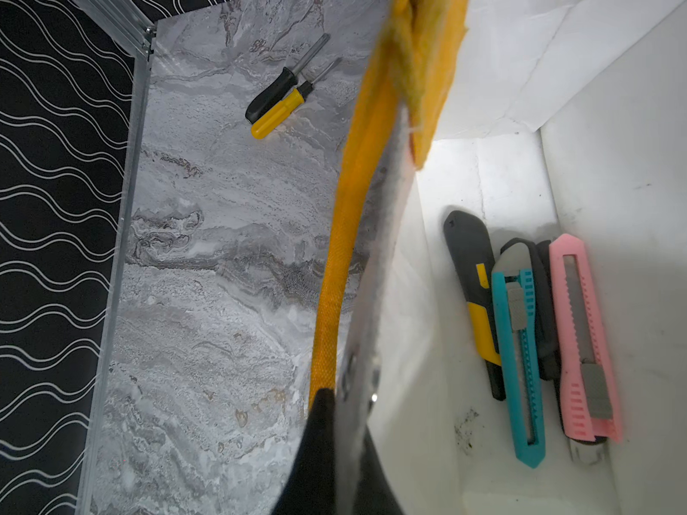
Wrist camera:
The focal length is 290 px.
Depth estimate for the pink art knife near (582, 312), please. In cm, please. Around 22.9 cm.
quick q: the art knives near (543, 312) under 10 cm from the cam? No
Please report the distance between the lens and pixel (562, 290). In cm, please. It's about 23.4 cm away.
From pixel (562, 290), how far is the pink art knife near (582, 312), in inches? 0.8 in or so.
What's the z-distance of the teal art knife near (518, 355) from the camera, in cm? That's 22.9 cm.
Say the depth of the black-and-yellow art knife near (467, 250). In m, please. Approximately 0.257 m.
